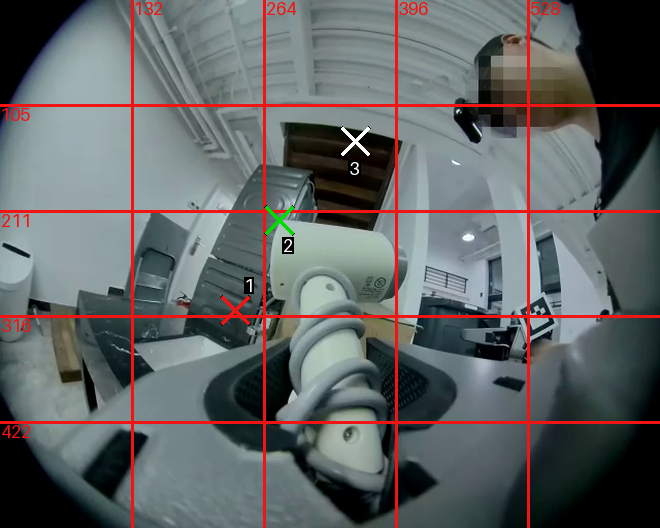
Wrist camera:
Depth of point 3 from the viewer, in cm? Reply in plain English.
Point 3 sits about 147.0 cm away.

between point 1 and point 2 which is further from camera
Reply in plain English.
Point 2 sits farther back.

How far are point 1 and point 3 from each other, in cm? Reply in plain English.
About 196.5 cm.

